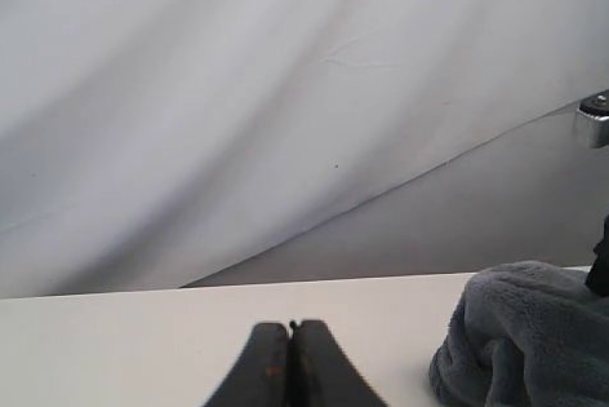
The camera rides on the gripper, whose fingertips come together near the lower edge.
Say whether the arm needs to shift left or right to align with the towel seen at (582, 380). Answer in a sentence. Horizontally, the towel seen at (582, 380) is offset from the gripper to the right.
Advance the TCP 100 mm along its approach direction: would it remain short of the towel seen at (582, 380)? Yep.
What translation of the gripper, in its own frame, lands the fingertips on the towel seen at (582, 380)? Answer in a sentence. The fingertips will meet the towel seen at (582, 380) after a gripper-frame move of 141 mm right, 106 mm down and 160 mm forward.
